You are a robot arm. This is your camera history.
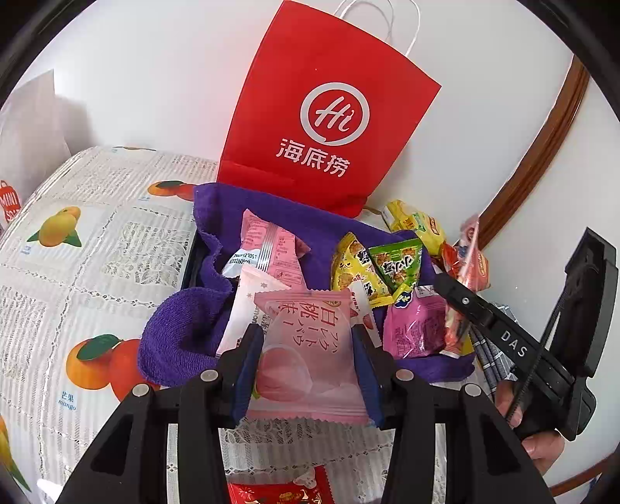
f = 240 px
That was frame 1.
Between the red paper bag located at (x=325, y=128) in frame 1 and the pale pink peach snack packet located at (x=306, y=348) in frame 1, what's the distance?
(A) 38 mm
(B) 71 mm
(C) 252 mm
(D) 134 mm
C

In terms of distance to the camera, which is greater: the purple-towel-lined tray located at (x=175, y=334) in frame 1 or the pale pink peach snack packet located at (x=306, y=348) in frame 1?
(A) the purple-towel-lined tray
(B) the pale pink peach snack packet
A

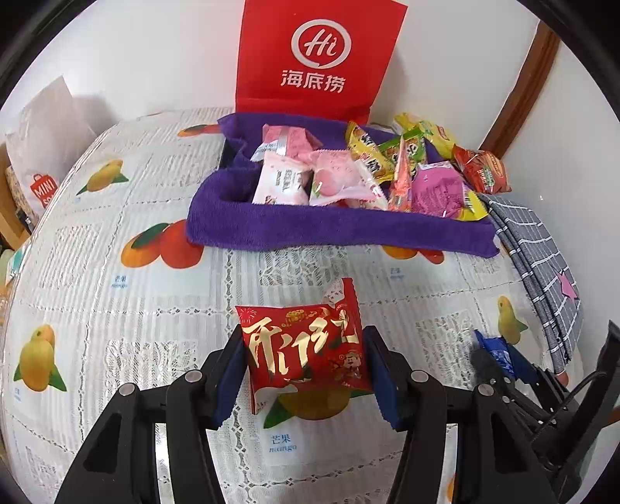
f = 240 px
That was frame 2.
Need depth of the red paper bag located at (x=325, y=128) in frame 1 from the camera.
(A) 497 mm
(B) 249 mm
B

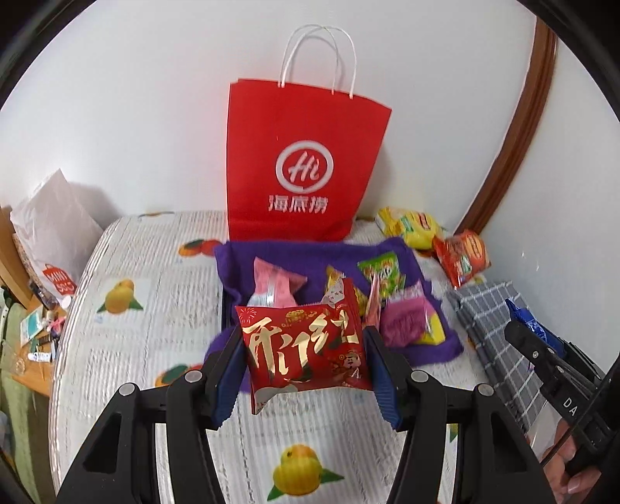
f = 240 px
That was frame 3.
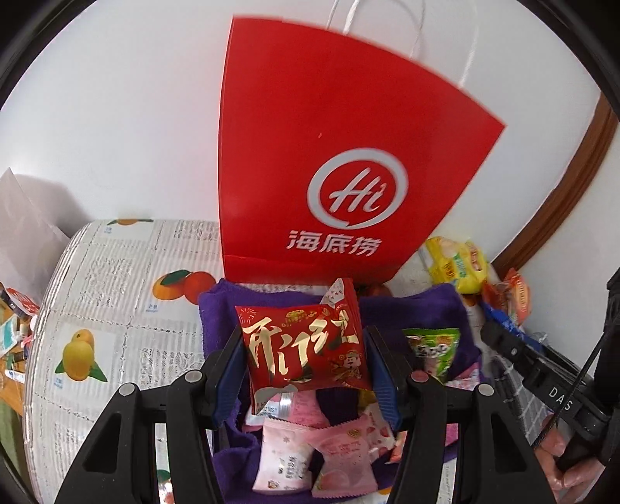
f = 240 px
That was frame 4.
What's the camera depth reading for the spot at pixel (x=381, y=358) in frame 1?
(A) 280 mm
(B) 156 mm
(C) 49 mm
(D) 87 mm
D

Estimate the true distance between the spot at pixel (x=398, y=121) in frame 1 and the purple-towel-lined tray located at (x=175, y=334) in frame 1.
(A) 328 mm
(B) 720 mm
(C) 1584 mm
A

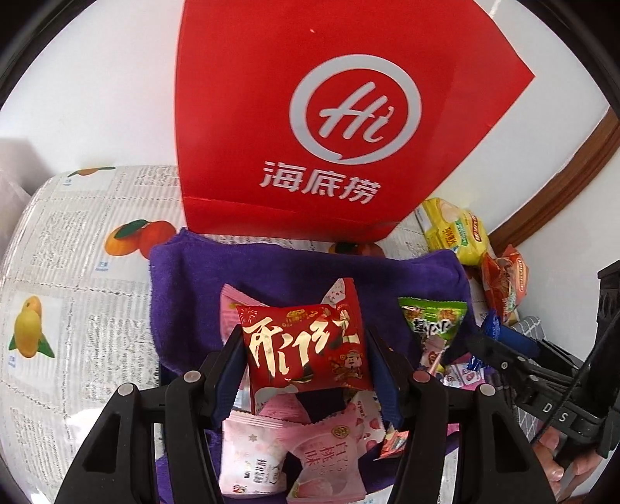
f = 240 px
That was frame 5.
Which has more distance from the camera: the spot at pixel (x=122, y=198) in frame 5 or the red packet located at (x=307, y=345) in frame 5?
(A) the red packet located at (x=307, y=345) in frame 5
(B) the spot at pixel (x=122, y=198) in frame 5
B

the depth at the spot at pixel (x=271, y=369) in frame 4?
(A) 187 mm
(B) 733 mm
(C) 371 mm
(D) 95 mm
D

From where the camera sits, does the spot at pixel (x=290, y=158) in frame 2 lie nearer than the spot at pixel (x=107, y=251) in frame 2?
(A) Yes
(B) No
B

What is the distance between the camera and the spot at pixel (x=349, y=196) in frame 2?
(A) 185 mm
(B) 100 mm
A

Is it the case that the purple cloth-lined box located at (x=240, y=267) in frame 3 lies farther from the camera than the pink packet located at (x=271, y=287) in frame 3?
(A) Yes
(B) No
A

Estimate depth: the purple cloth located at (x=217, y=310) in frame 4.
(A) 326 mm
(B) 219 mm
B

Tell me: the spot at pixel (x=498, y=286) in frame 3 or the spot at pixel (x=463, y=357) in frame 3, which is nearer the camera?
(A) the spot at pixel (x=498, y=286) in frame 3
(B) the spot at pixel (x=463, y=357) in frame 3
B

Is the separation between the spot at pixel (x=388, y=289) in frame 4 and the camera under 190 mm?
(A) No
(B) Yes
A

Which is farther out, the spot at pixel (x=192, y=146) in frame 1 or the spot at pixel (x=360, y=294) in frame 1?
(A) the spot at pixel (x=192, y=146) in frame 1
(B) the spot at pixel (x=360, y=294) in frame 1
A

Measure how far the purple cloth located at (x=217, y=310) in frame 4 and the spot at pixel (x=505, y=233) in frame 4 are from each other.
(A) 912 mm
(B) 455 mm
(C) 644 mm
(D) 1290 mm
C

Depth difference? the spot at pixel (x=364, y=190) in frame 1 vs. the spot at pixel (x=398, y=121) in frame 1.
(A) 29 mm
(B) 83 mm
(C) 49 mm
B

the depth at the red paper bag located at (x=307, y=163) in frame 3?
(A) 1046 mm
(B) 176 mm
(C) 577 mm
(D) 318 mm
D

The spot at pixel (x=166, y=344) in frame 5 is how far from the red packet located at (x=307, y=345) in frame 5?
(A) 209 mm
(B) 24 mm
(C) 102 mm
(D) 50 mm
C

